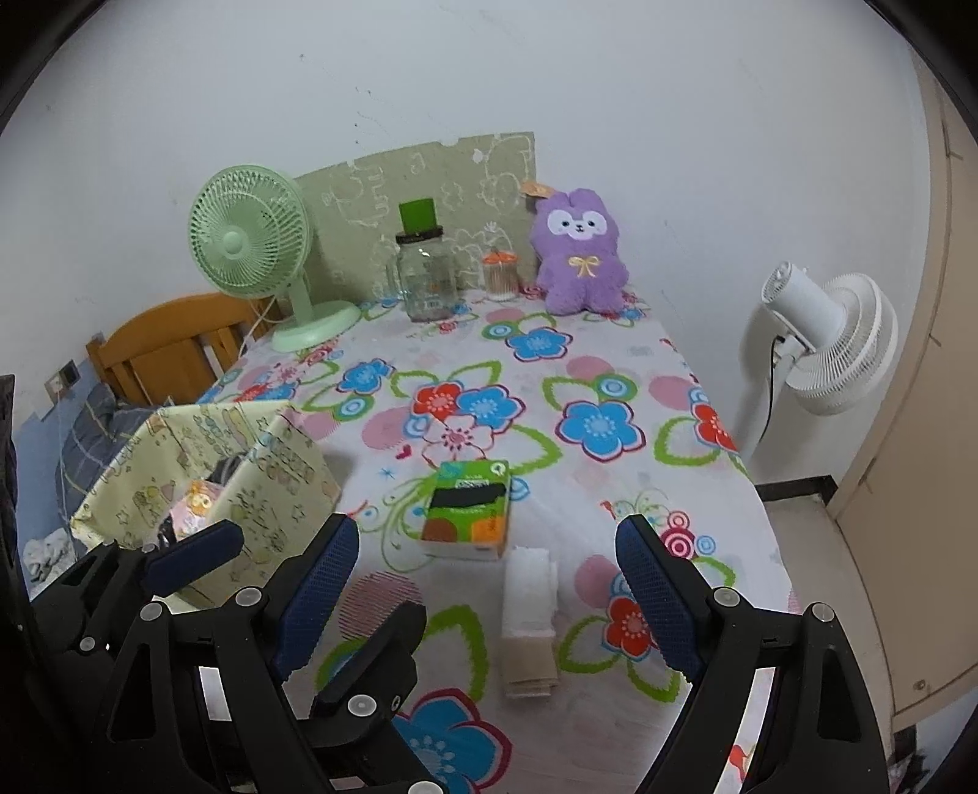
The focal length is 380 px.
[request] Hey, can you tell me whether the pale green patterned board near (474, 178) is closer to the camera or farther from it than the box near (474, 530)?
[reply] Farther
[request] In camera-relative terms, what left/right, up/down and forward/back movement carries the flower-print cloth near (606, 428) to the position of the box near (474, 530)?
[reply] Left by 11.5 cm, then down by 6.2 cm, then back by 9.2 cm
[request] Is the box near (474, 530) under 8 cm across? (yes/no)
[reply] Yes
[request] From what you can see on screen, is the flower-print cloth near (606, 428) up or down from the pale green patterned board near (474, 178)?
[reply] Down
